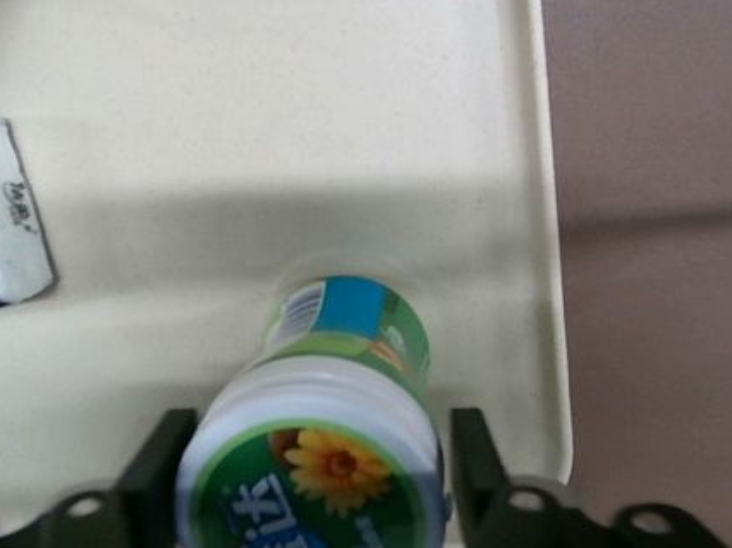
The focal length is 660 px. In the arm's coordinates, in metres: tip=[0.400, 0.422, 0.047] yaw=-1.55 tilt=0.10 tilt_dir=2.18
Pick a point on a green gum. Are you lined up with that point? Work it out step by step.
Green gum: pixel (310, 514)
Going straight down, the gripper lands at: (328, 432)
Offset right in the picture ≈ 0.001 m
Offset up in the picture ≈ 0.000 m
Picture right, in the arm's axes = (cos(yaw), sin(yaw)) = (cos(-1.55), sin(-1.55)) = (0.021, -1.000)
Picture up, in the arm's axes = (-sin(yaw), cos(yaw)) = (1.000, 0.021)
Move = offset right × picture right + offset up × picture up = 0.001 × (0.021, -1.000) + 0.000 × (1.000, 0.021) = (0.000, -0.001) m
New position = tip + move = (0.400, 0.422) + (0.000, -0.001) = (0.400, 0.421) m
Distance to move = √(0.000² + (-0.001)²) = 0.001 m
Lined up (within 0.02 m)? 0.001 < 0.02, so yes
